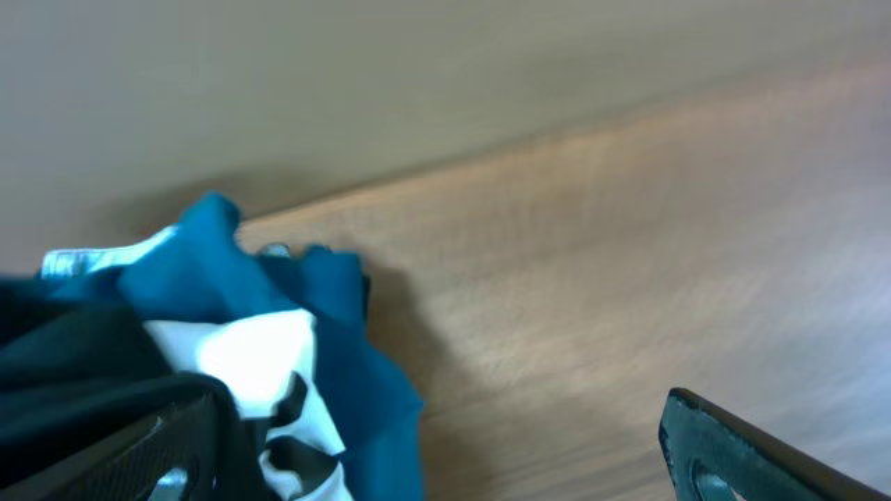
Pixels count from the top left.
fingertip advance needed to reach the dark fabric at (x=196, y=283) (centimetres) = 12
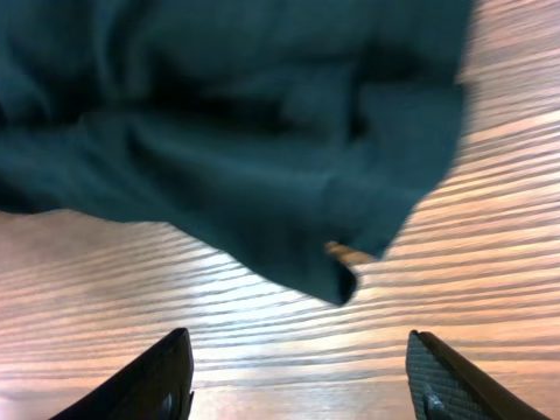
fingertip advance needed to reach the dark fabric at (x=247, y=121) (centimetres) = 10
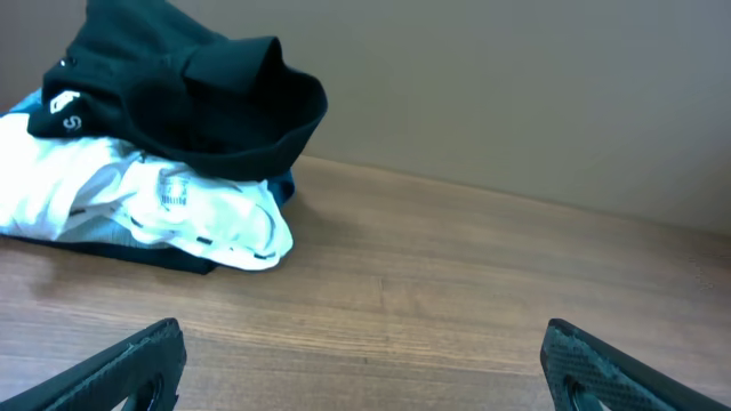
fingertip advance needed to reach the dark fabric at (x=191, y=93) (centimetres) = 23
